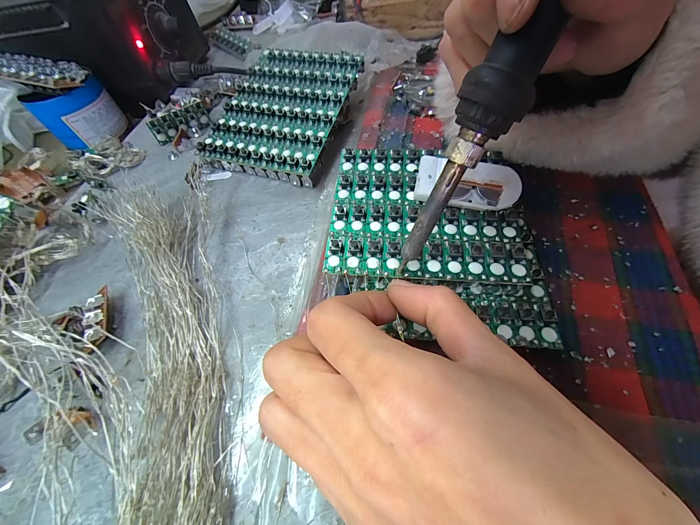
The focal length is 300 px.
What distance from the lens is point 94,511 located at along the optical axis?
122mm

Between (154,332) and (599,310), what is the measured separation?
0.759 ft

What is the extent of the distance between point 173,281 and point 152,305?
0.016 meters

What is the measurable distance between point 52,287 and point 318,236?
16.5 centimetres

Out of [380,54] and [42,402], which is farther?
[380,54]

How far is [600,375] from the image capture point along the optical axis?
0.137 meters

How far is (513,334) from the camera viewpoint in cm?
13.5

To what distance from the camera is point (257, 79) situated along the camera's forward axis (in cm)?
25.1

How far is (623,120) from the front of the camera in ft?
0.422

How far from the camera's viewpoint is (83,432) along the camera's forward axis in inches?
5.42

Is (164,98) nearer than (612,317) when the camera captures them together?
No

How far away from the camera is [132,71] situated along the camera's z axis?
0.254 metres

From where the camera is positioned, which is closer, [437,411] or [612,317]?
[437,411]

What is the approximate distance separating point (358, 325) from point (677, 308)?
174mm

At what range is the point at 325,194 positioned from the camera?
0.211m

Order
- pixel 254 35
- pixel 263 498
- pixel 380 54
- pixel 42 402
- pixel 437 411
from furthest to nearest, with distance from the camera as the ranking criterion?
pixel 254 35 > pixel 380 54 > pixel 42 402 > pixel 263 498 > pixel 437 411

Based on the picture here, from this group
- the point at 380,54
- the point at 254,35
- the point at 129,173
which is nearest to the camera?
the point at 129,173

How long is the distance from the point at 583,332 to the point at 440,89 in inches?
6.57

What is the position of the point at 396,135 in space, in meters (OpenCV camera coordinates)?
(0.037, -0.101, 0.236)

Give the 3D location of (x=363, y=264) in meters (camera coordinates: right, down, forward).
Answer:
(0.006, 0.001, 0.143)

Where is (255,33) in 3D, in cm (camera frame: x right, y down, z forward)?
(-11.3, -27.5, 35.8)

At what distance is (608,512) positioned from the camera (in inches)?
2.40

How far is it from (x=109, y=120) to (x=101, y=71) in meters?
0.038
